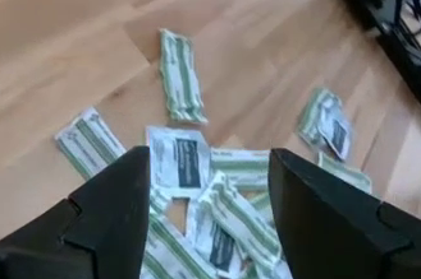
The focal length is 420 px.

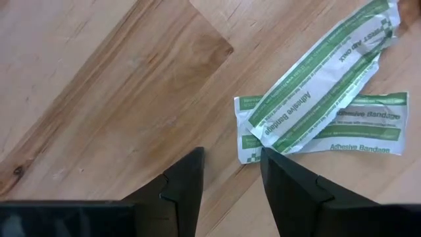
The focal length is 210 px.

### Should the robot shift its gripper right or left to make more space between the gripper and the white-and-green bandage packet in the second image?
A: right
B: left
B

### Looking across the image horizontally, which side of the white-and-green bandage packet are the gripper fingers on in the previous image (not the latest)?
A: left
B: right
B

